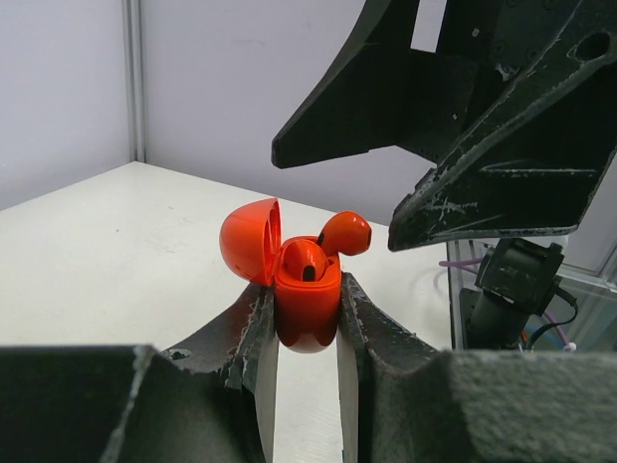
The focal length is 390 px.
Tell me how far into the scene the spot at pixel (546, 51) sits, measured from the camera. [inches]
4.7 inches.
Give the depth of the spot at pixel (109, 283) relative to the camera. [inches]
19.5 inches.
Give the depth of the spot at pixel (517, 163) relative to the camera. [inches]
5.2 inches.
What depth would a depth sensor at the camera report for the spot at pixel (212, 56), in inches?
30.9 inches.
